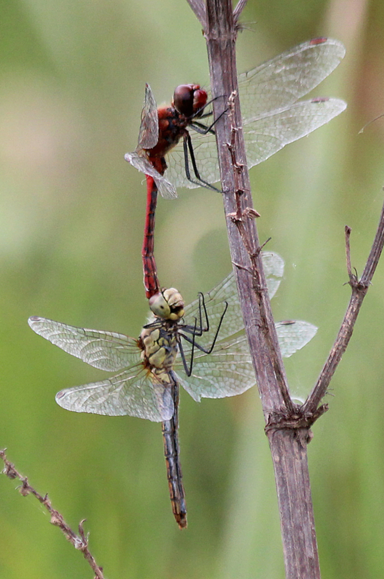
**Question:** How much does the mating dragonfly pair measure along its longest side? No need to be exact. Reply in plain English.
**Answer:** The real-world length of the mating dragonfly pair comes to approximately 8 centimetres.

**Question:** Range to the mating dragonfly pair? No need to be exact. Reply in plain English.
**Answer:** The distance between the lens and the mating dragonfly pair is 12 centimetres.

